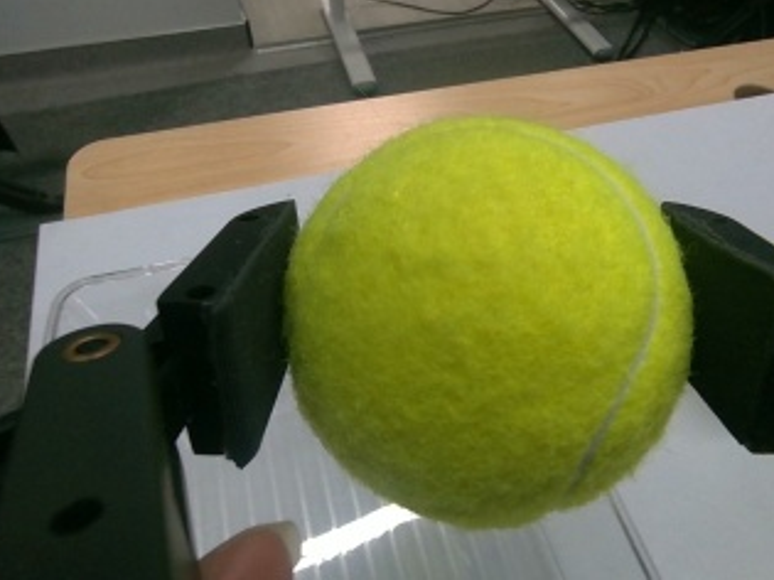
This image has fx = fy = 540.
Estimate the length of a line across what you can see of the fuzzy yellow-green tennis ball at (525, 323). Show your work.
Actual size ~ 6.8 cm
Opposite edges: (288, 323), (689, 323)
Size in pixels = 689 - 288 = 401 px
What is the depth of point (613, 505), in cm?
22.8
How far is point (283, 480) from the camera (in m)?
0.225
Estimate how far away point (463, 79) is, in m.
1.636
